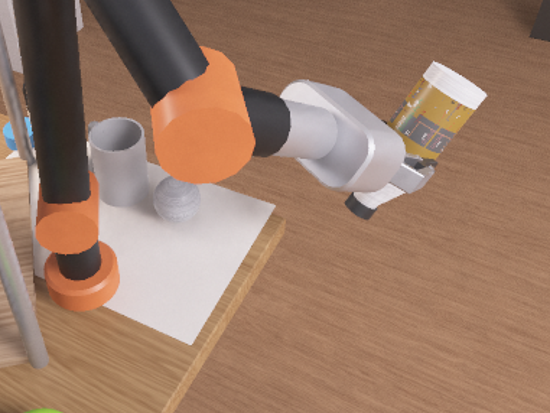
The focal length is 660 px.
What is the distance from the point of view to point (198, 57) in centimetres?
41.1

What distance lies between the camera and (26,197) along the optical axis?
31.33 inches

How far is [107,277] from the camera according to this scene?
0.690 m

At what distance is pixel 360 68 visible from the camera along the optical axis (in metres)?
2.460

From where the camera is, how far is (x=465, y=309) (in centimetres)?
173.9

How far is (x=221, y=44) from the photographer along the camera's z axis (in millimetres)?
2541

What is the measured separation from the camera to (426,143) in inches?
25.20

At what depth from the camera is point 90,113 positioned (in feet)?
7.219

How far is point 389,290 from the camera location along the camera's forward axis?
1.761m
